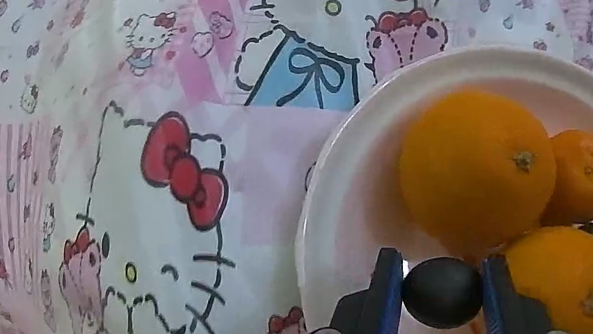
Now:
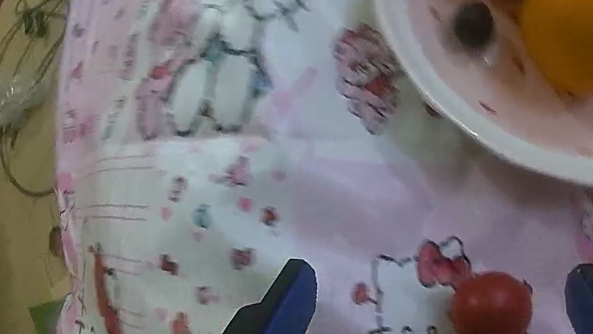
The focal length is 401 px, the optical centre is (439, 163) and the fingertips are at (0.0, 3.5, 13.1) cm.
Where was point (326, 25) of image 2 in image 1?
[248, 314]
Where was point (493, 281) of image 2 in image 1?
out of view
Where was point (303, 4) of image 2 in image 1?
[218, 295]
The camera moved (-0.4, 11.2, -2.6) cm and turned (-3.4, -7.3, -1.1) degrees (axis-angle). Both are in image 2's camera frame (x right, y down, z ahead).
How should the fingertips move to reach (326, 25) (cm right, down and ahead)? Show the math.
Same point in image 1: (248, 314)
Lens distortion: too large to triangulate
Estimated depth ≈ 17.1 cm
Right of the camera ≈ -5.2 cm
Down from the camera ≈ -6.3 cm
From the fingertips = (right, down, depth) − fingertips = (-5.2, -6.3, 17.1) − (0.0, 3.5, 13.1) = (-5.2, -9.8, 4.0) cm
Between the fingers? no
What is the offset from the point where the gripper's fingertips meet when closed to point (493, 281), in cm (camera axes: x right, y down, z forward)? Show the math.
Same point in image 1: out of view, so can't triangulate
Estimated depth ≈ 14.4 cm
Right of the camera ≈ 2.0 cm
Down from the camera ≈ 4.4 cm
From the fingertips = (right, down, depth) − fingertips = (2.0, 4.4, 14.4) − (0.0, 3.5, 13.1) = (2.0, 0.9, 1.3) cm
Between the fingers? maybe
